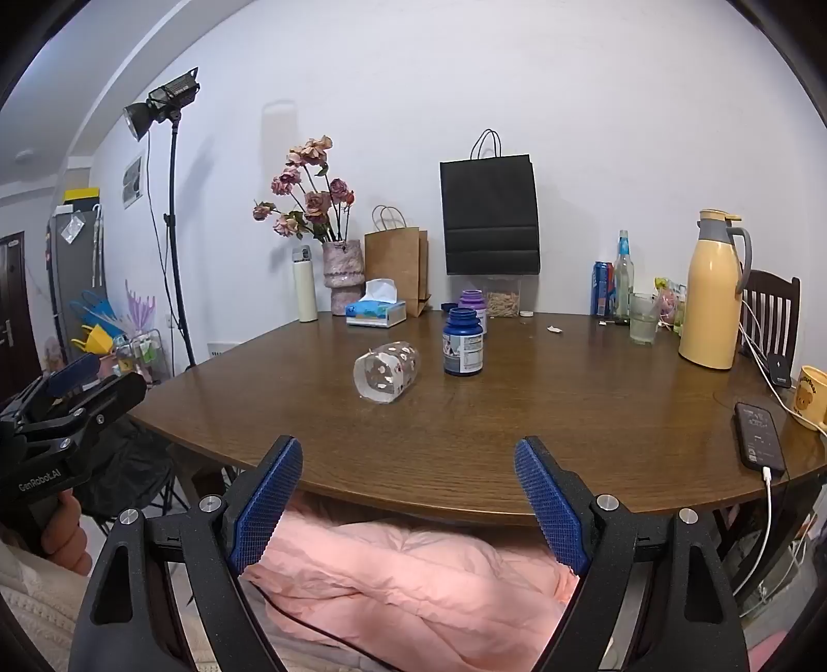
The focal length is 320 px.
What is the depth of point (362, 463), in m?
0.295
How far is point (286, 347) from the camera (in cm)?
68.1
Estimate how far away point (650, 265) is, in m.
0.733
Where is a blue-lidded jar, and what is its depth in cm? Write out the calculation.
Position in the image: (463, 330)
Edges: (463, 307), (463, 375)
Size in pixels = 375 - 307 = 68 px
True size ~ 10.2 cm
Depth = focal length * true size / size in pixels = 320 * 10.2 / 68 = 48.0 cm
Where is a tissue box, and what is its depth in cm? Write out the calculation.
Position in the image: (366, 314)
Edges: (345, 313), (405, 314)
Size in pixels = sqrt((405 - 345)**2 + (314 - 313)**2) = 60 px
True size ~ 15.9 cm
Depth = focal length * true size / size in pixels = 320 * 15.9 / 60 = 84.8 cm
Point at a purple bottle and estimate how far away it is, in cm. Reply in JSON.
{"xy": [472, 300], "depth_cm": 64.4}
